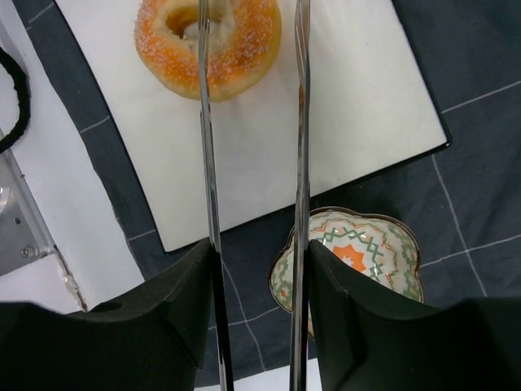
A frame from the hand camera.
the bagel lateral position vs fingertips (mm; positive means right) ... -8
the scalloped dish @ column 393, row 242 offset from gripper (L/R) (mm; use signs: + is right) ... +90
the bagel distance along gripper axis (mm) ... 123
axial distance tip to the scalloped dish (mm) ... 39
